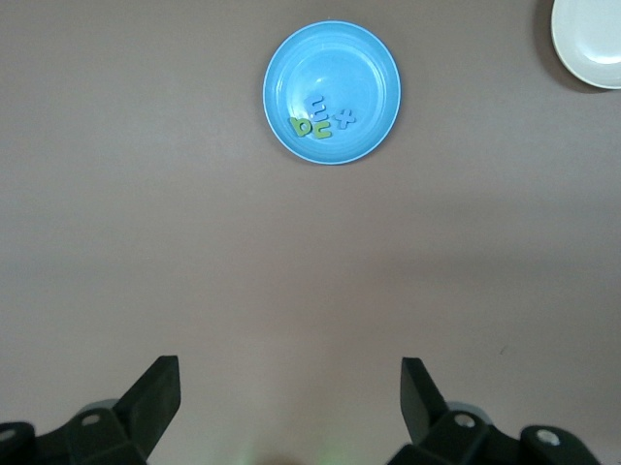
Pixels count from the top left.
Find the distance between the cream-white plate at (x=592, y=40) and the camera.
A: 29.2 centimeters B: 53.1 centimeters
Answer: B: 53.1 centimeters
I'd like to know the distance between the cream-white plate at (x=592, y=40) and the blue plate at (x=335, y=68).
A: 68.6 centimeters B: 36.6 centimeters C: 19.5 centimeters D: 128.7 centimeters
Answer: B: 36.6 centimeters
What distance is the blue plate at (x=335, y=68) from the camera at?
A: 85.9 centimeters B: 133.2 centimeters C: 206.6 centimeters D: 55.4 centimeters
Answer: D: 55.4 centimeters
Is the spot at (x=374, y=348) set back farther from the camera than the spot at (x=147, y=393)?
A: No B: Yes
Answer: B: Yes
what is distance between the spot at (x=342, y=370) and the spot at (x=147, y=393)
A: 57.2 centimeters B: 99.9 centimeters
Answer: A: 57.2 centimeters
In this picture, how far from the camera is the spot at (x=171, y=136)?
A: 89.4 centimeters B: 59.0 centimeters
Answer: B: 59.0 centimeters
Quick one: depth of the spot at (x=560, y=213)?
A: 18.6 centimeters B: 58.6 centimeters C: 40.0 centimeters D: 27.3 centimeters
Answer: B: 58.6 centimeters
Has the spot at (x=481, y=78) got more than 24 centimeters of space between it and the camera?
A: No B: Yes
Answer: B: Yes
